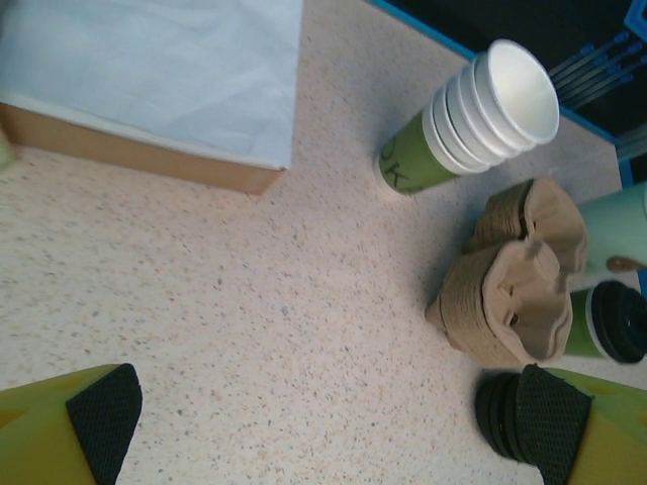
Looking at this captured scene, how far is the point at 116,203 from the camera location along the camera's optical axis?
31.3 cm

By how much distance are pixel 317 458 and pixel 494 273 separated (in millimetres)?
225

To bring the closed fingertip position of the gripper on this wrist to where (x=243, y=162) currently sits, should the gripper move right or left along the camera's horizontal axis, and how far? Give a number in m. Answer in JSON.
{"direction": "left", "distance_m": 0.064}

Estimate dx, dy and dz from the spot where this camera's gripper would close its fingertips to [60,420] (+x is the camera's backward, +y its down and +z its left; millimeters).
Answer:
(26, -3, 47)

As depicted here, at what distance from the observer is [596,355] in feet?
1.35

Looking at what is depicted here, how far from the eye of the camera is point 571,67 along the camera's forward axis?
643 mm

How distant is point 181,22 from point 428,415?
42.7 centimetres

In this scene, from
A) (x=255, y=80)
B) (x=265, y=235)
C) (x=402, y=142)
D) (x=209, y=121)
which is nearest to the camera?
(x=209, y=121)

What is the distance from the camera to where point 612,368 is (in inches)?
22.60

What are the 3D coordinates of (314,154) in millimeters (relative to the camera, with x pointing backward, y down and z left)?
(-417, -93, 9)

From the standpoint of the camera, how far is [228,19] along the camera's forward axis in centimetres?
33.4

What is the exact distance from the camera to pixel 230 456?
1.002ft

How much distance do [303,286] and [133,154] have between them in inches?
7.18

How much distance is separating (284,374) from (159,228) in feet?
0.54

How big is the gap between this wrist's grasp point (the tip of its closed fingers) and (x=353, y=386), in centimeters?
29.6

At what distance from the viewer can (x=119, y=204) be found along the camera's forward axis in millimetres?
314

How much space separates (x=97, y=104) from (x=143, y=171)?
0.07 m

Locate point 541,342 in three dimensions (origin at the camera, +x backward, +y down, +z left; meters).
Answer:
(-0.369, 0.095, -0.206)

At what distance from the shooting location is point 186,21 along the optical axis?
12.41 inches

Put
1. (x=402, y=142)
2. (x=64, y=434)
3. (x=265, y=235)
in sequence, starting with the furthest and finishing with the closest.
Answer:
(x=402, y=142), (x=265, y=235), (x=64, y=434)

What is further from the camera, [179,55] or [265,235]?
[265,235]

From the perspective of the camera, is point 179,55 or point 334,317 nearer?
point 179,55

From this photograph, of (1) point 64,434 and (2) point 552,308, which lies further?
(2) point 552,308

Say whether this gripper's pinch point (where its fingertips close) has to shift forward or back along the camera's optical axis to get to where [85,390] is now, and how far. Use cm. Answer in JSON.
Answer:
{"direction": "back", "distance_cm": 1.8}

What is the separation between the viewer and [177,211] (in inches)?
13.16

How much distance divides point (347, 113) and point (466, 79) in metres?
0.16

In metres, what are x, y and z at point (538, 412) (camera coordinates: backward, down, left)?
(-0.085, 0.037, -0.047)
